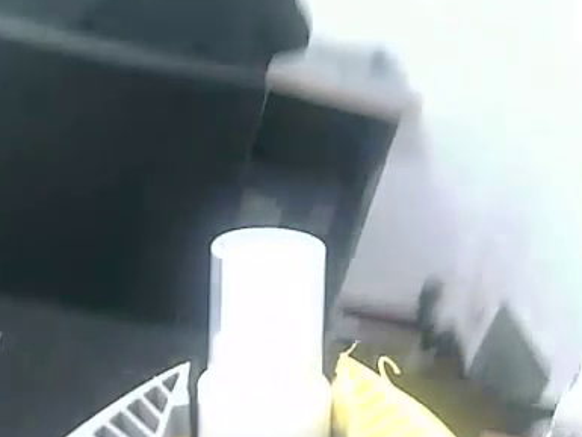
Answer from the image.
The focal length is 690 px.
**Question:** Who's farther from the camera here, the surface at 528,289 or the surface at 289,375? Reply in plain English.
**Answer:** For the surface at 528,289 versus the surface at 289,375, the deeper object is the surface at 528,289.

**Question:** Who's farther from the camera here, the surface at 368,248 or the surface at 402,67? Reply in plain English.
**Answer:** For the surface at 368,248 versus the surface at 402,67, the deeper object is the surface at 368,248.

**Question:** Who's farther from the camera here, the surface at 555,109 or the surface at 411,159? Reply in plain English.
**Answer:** For the surface at 555,109 versus the surface at 411,159, the deeper object is the surface at 411,159.

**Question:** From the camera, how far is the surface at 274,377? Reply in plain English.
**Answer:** The distance from the camera to the surface at 274,377 is 0.12 m.

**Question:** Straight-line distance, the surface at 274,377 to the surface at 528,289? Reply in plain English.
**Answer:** Going straight from the surface at 274,377 to the surface at 528,289 covers 1.19 m.

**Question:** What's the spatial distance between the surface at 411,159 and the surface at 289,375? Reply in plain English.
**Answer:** The surface at 411,159 and the surface at 289,375 are 1.24 m apart.

